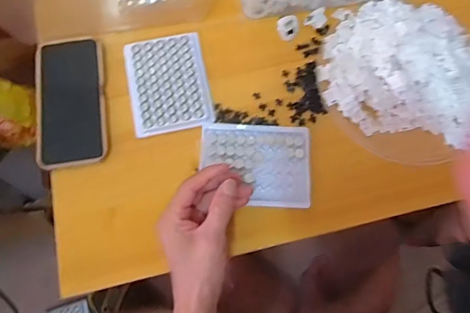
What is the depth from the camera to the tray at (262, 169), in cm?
47.4
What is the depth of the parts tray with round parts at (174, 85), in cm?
52.2
